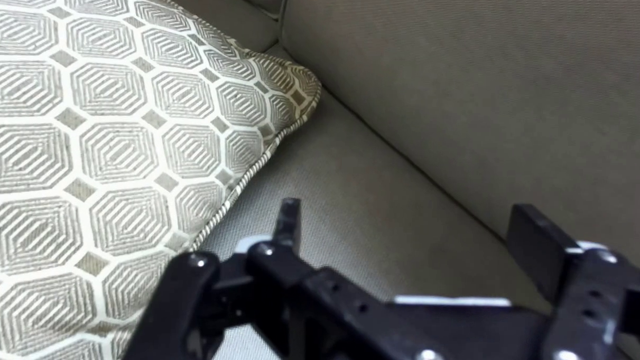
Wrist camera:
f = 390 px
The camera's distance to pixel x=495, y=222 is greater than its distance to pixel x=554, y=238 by 243 millimeters.
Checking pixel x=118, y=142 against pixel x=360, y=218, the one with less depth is pixel x=118, y=142.
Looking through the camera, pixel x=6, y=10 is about 257 millimeters away.
